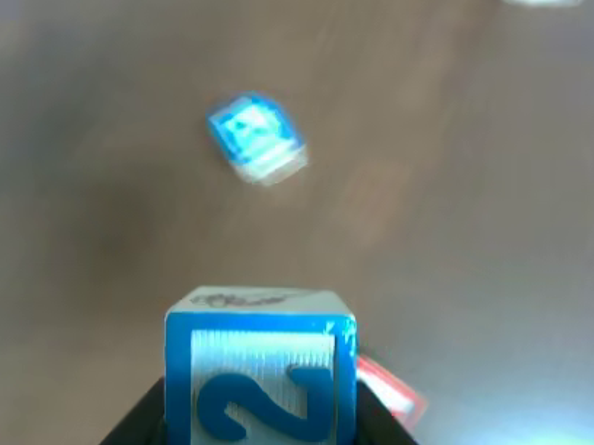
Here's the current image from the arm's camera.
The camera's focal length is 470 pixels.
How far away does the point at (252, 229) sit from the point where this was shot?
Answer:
260 mm
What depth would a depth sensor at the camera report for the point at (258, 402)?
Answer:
71 mm
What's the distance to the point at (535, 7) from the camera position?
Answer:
277 mm
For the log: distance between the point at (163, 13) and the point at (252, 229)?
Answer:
149 mm
